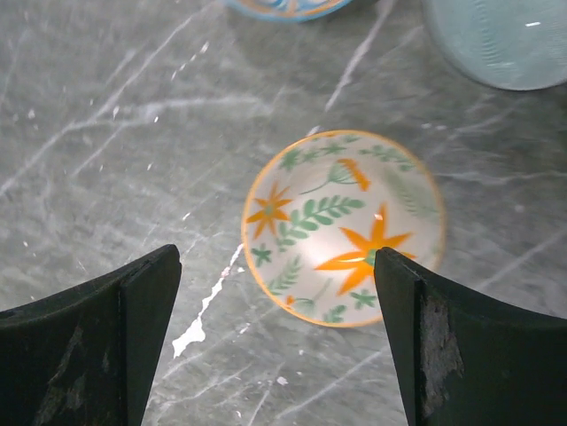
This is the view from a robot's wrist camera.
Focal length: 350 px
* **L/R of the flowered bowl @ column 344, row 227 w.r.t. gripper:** Right
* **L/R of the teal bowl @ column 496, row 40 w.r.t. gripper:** Right
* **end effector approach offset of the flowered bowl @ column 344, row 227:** 7.0 centimeters
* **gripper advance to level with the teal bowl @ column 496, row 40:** 15.3 centimeters
